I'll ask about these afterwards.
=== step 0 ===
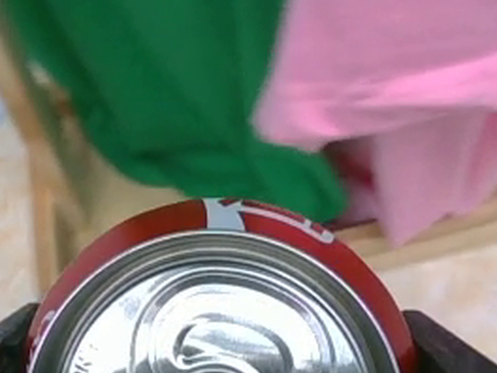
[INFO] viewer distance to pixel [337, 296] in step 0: 0.108 m
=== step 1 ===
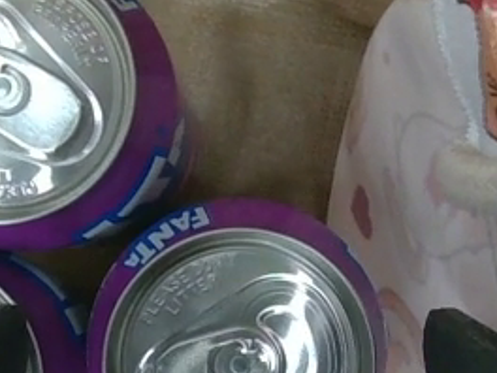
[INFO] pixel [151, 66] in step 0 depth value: 0.486 m
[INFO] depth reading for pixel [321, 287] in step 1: 0.147 m
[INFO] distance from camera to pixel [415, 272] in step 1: 0.171 m
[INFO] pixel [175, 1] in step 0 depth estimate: 0.393 m
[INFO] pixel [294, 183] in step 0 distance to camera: 0.483 m
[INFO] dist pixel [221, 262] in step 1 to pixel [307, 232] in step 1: 0.019 m
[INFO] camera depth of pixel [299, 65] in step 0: 0.251 m
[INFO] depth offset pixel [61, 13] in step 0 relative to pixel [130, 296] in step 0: 0.374 m
